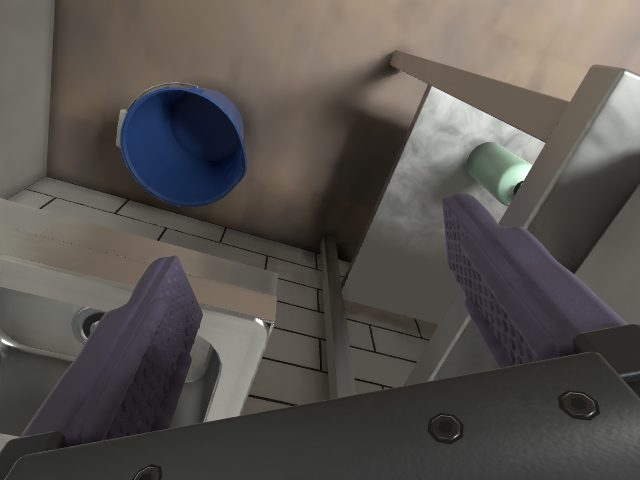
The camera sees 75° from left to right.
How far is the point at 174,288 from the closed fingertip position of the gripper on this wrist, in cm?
5.0

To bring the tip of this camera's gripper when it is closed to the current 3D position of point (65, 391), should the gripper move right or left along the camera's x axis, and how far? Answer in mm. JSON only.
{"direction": "left", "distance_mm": 57}

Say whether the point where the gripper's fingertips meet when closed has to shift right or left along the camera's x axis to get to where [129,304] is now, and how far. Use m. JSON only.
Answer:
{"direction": "left", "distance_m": 0.055}

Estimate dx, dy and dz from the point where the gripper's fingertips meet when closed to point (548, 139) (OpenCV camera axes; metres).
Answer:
(0.199, -0.094, 0.207)

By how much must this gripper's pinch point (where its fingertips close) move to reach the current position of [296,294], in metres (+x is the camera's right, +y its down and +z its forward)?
(-0.062, 0.141, 0.985)

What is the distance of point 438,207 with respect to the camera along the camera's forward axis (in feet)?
3.29

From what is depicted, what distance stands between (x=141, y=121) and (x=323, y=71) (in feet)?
1.60

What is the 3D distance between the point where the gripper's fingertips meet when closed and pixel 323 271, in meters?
1.05

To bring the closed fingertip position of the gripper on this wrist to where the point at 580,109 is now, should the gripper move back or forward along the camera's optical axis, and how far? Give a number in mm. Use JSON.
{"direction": "forward", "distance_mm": 179}

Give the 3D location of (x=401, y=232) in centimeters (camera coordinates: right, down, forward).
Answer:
(20.1, -1.9, 103.1)

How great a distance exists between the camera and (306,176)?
50.00 inches

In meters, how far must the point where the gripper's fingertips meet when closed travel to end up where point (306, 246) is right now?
1.23

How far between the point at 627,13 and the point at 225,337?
1313mm

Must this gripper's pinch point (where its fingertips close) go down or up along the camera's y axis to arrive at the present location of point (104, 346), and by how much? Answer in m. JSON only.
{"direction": "down", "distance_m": 0.020}

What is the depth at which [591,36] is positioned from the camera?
43.89 inches

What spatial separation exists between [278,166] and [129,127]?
43.3 centimetres

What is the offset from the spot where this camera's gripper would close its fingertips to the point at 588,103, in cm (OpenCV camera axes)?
(21.1, -11.3, 17.2)

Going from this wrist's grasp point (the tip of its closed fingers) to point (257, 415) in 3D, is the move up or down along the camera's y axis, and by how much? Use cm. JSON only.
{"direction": "down", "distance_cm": 2.0}

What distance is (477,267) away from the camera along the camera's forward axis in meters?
0.11

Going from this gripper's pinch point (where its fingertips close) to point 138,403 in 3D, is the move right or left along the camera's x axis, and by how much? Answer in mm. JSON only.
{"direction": "left", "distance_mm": 45}
